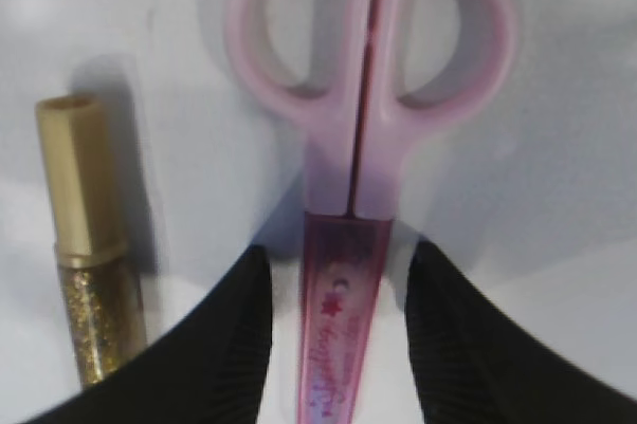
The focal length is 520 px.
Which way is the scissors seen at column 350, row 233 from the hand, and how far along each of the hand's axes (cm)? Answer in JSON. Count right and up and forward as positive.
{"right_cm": 0.3, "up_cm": 1.3, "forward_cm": -0.9}
